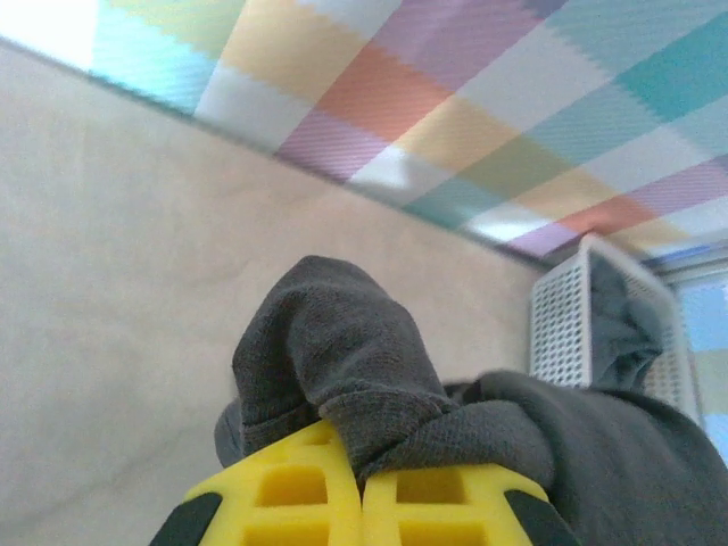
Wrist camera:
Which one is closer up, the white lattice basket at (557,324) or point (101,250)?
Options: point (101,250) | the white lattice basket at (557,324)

point (101,250)

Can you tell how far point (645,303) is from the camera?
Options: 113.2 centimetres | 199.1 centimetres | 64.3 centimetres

64.3 centimetres

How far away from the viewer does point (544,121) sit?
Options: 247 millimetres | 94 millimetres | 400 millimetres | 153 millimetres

400 millimetres

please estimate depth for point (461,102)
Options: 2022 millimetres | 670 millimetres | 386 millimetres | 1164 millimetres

386 millimetres

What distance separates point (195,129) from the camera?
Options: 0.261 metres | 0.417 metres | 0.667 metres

0.417 metres

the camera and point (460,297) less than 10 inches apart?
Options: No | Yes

No

